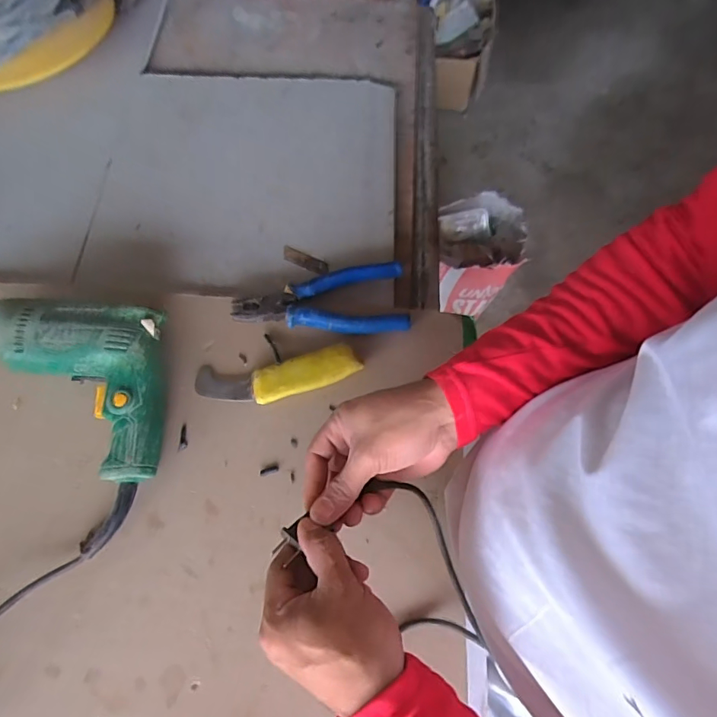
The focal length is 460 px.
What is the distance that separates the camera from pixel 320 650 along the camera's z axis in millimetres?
261

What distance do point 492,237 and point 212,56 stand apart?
75.8 cm

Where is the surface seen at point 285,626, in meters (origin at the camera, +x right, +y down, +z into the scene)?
(-0.044, 0.160, 0.276)

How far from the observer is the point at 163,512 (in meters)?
0.42

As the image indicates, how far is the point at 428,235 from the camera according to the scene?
576mm

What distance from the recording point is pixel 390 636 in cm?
26.9

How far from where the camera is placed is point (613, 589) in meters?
0.20

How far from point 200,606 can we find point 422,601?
0.19 meters

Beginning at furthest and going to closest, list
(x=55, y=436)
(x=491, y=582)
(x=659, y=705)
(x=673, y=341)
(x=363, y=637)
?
(x=55, y=436) → (x=491, y=582) → (x=363, y=637) → (x=673, y=341) → (x=659, y=705)

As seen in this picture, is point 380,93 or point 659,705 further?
point 380,93

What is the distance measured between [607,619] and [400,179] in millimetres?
533

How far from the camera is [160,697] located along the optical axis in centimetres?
36.7

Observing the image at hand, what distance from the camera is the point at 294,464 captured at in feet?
1.45

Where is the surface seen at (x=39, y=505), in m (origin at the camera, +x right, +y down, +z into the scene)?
(-0.290, 0.133, 0.421)

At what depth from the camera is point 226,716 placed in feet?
1.20

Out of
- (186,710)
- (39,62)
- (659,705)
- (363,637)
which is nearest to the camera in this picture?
(659,705)

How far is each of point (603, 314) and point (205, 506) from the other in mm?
367

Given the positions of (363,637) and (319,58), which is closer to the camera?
(363,637)

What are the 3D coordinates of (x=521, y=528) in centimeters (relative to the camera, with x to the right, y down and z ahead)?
(9.2, 9.6, 26.3)

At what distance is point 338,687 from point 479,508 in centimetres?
14.0

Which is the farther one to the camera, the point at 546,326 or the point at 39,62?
the point at 39,62

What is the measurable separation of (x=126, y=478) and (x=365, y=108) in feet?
1.77

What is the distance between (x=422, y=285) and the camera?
548 mm
